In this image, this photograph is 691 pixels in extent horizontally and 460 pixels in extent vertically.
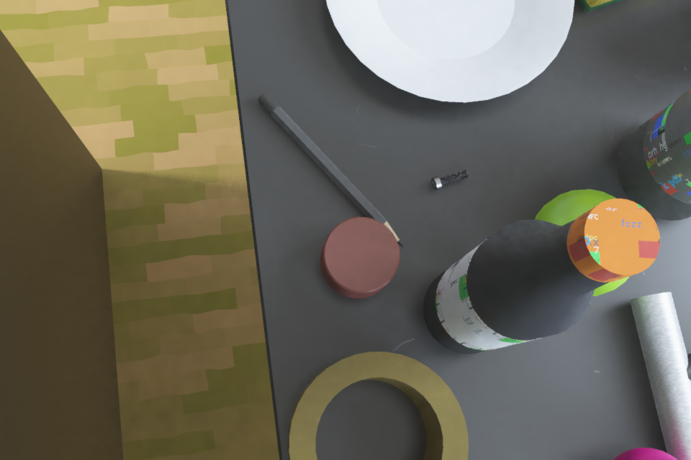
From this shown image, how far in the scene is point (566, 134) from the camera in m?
0.539

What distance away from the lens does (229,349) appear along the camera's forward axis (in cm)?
124.6

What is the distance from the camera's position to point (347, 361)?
438 millimetres

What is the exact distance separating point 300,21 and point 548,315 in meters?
0.306

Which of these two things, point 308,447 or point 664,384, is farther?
point 664,384

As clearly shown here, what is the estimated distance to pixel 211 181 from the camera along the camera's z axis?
1.311m

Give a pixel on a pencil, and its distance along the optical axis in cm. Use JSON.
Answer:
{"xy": [322, 161], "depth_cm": 50.7}

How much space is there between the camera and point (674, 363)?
1.573 feet

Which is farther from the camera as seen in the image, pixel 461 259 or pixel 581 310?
pixel 461 259

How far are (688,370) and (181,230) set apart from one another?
96.1cm

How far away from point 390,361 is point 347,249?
0.080m

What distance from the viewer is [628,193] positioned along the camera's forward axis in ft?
1.738

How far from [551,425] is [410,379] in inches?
4.66

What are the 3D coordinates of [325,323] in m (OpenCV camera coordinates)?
(-0.013, 0.063, 0.490)

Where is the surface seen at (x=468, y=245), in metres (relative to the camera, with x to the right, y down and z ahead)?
(0.087, 0.011, 0.512)

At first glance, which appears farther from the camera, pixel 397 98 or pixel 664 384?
pixel 397 98

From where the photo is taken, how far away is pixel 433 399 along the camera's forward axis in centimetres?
43.8

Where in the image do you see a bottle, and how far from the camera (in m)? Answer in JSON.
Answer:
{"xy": [537, 277], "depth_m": 0.326}

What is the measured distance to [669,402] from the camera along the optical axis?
47.8 centimetres
